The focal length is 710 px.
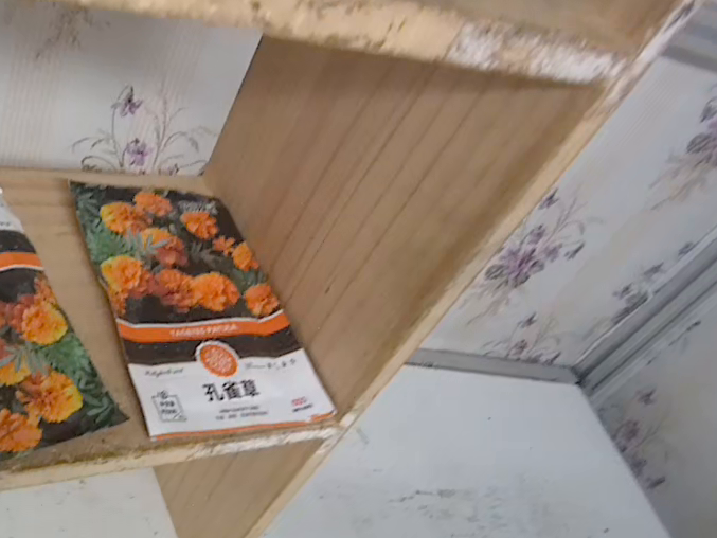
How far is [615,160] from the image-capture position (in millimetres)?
813

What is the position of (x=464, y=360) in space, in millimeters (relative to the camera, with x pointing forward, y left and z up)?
(929, -117, -107)

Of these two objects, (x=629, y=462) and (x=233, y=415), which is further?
(x=629, y=462)

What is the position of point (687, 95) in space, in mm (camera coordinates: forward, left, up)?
(785, -285, 145)

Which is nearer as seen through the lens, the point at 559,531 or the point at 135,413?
the point at 135,413

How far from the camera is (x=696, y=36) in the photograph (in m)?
0.695

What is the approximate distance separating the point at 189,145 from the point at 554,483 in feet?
1.686

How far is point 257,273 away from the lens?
0.447 m

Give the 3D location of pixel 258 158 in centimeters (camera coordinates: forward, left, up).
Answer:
(45.2, 6.5, 6.4)

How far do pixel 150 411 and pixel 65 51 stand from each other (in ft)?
1.004

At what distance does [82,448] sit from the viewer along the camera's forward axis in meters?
0.300

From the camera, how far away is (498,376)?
91.4 centimetres

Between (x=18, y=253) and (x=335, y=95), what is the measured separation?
18.8 centimetres

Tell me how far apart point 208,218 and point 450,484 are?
1.335 feet

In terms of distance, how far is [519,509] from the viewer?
0.767 metres

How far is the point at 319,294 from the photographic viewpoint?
0.409m

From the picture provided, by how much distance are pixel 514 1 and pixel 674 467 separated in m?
0.833

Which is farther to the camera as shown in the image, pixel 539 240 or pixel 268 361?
pixel 539 240

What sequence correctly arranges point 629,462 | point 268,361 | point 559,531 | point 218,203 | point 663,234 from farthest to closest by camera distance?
1. point 629,462
2. point 663,234
3. point 559,531
4. point 218,203
5. point 268,361

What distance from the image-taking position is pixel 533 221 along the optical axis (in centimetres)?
83.4

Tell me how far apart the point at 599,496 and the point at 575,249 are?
0.826 feet

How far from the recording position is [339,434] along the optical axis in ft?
1.348

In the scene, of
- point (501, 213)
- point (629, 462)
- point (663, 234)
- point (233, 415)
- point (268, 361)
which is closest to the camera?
point (501, 213)
